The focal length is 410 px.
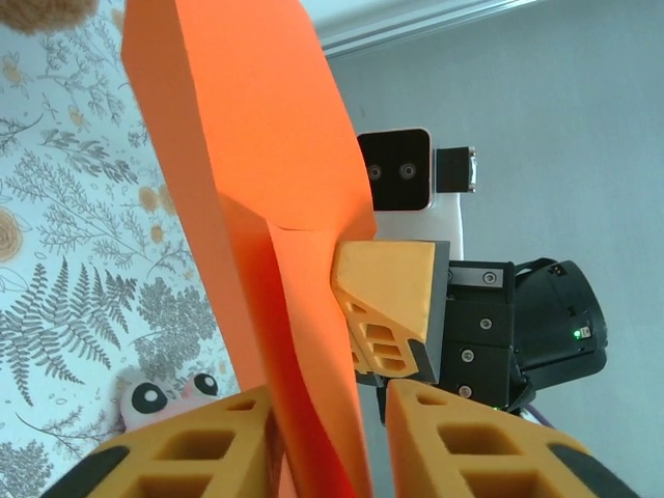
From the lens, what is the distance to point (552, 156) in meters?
0.675

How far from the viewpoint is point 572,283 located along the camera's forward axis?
23.4 cm

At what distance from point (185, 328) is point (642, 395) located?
2.207ft

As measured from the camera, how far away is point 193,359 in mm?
466

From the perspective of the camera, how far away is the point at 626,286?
634 millimetres

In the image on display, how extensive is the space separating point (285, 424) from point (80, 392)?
31.3 centimetres

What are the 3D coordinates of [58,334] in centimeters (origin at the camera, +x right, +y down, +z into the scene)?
(-20.4, 6.5, 30.7)

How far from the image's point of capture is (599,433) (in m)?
0.628

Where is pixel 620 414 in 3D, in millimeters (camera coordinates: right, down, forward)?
(451, 254, 622)

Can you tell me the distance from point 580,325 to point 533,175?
20.72 inches

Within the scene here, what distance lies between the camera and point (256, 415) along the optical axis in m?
0.074

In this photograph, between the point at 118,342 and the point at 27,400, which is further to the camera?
the point at 118,342

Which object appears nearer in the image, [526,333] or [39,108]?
[526,333]

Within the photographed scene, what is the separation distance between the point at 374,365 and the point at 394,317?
3.3 cm

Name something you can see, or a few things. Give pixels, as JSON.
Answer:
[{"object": "paper", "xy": [259, 176]}]

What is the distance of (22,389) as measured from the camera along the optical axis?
0.273 m

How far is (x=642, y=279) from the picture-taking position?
2.061ft
